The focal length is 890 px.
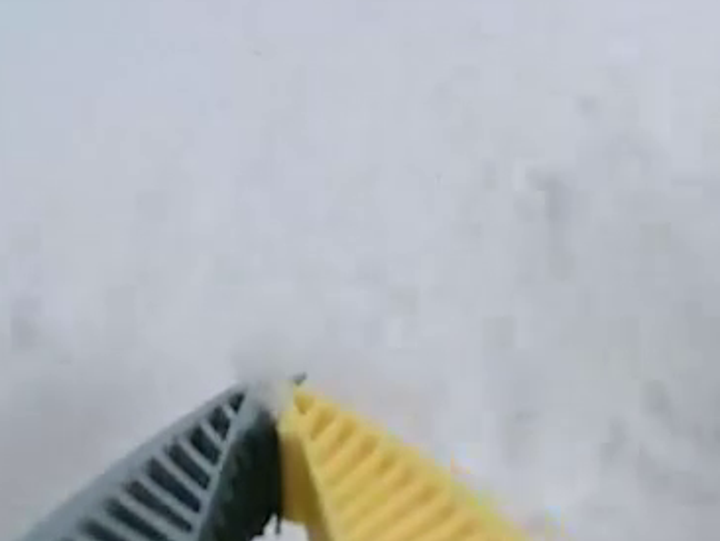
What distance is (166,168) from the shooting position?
8.97 inches

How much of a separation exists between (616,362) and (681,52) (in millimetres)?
111

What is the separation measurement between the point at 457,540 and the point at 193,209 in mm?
143

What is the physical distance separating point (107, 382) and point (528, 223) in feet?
0.36

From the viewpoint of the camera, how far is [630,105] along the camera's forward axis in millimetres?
255

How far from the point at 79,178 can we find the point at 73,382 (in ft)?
0.18

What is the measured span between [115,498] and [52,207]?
136 millimetres

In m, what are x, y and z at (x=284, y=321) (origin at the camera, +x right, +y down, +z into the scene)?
(-0.018, 0.012, 0.208)

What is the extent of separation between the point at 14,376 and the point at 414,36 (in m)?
0.15

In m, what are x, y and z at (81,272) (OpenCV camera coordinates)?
(-0.066, 0.000, 0.209)

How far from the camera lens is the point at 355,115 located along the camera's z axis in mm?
244

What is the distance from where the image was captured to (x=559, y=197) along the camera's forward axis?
0.773ft

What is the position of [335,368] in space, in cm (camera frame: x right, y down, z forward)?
(-0.6, 2.2, 20.3)

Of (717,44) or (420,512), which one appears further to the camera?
(717,44)

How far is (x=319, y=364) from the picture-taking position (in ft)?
0.67

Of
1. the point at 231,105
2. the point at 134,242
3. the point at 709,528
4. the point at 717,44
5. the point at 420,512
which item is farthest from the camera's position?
the point at 717,44

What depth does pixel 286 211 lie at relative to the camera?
22.4 cm

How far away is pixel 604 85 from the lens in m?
0.26

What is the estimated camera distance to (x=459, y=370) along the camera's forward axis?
20.6cm

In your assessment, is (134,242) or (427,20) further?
(427,20)

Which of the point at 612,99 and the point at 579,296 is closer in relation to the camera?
the point at 579,296

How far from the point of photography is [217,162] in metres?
0.23

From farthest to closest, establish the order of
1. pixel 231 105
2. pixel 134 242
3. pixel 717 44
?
1. pixel 717 44
2. pixel 231 105
3. pixel 134 242
